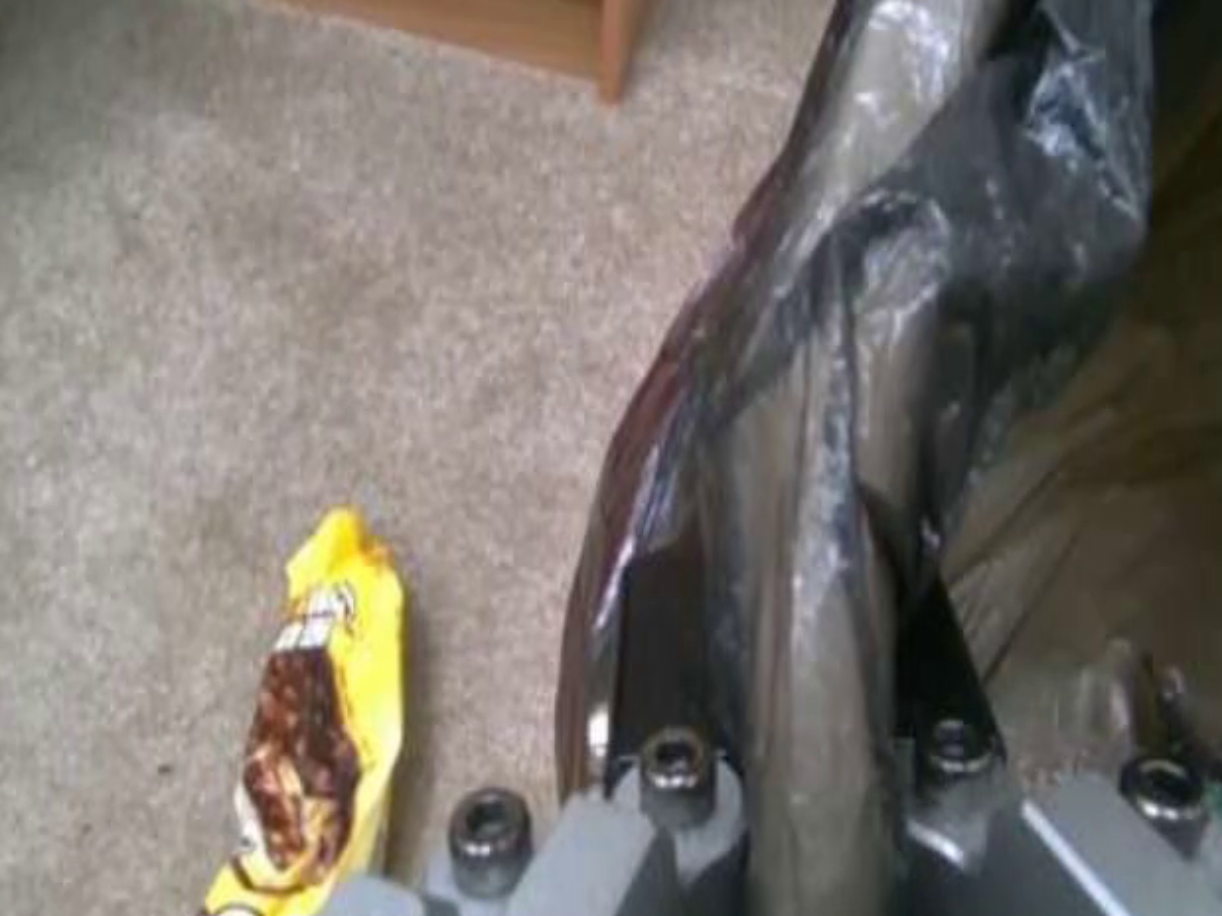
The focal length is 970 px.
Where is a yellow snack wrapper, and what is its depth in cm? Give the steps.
Pixel: (287, 806)
Edge pixels: (233, 798), (383, 847)
Apparent size = √((383 - 233)² + (847 - 798)²) = 158 px
Physical size ≈ 5.7 cm
Depth = focal length × physical size / apparent size = 970 × 5.7 / 158 = 35.0 cm
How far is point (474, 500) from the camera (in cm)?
48.0
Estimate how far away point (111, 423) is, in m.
0.477
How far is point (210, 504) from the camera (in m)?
0.463
